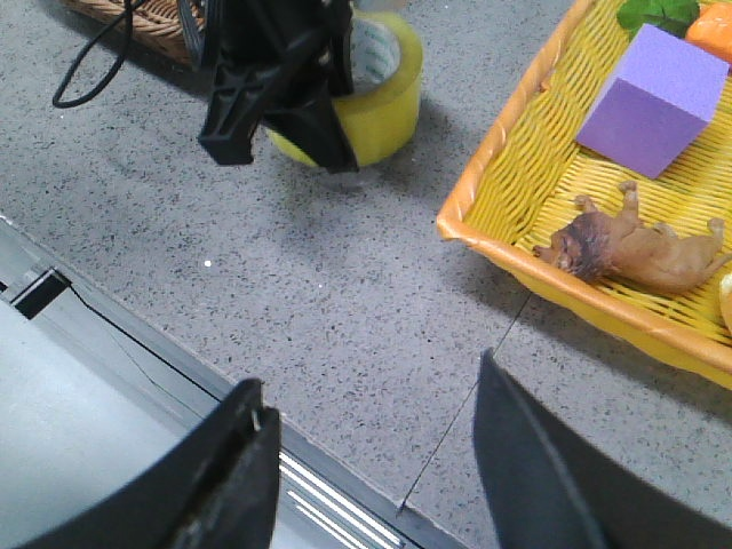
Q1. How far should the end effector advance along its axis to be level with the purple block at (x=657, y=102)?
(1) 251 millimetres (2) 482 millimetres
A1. (1) 251 millimetres

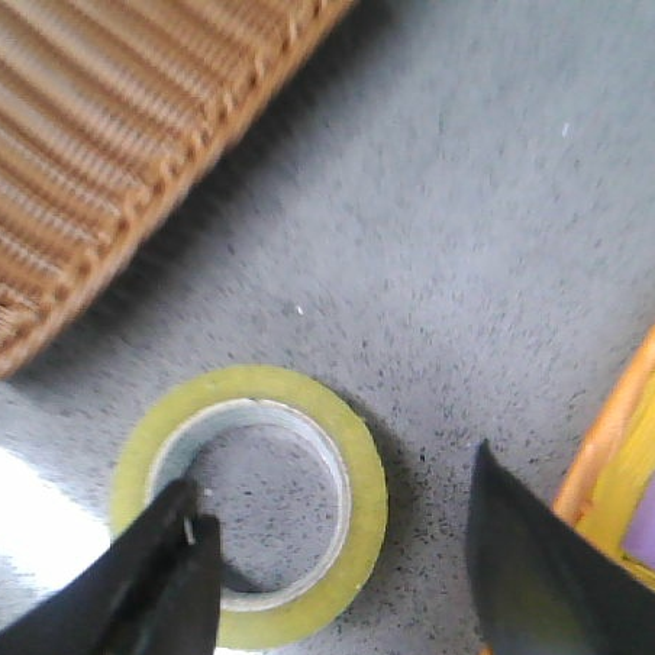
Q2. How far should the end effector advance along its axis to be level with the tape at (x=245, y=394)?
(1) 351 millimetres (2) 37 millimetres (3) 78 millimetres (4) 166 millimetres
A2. (4) 166 millimetres

